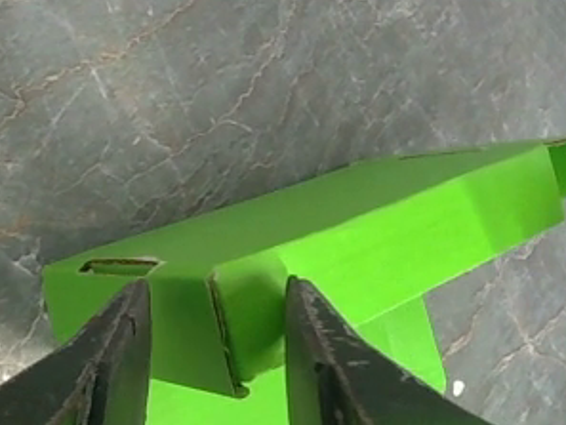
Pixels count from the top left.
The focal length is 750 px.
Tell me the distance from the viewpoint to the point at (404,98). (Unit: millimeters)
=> 307 millimeters.
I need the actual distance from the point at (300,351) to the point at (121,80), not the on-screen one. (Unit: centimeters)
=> 12.7 centimeters.
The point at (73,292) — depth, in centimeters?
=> 18.5 centimeters.
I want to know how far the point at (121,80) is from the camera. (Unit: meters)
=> 0.220 meters.
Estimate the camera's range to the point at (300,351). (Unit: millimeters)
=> 121 millimeters.
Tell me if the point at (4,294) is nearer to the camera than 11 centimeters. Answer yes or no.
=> No.
